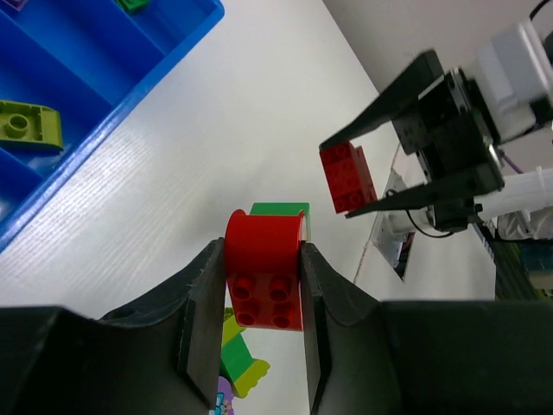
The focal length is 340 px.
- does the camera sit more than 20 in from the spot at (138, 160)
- no
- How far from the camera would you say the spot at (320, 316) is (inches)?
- around 3.1 in
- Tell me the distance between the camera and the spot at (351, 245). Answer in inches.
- around 22.6 in
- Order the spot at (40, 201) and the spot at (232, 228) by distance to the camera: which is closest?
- the spot at (232, 228)
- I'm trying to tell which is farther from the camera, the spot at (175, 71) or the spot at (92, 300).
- the spot at (175, 71)
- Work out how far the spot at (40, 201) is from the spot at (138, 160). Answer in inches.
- around 5.7 in
